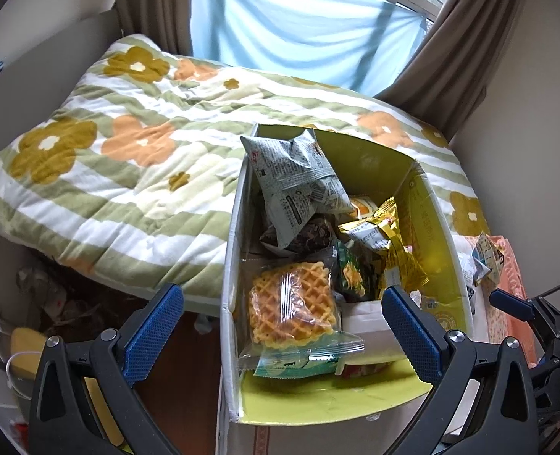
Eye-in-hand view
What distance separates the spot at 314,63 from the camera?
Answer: Approximately 113.1 cm.
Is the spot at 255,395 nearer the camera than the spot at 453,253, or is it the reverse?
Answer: The spot at 255,395 is closer.
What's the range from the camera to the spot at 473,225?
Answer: The camera is 71.6 cm from the spot at 473,225.
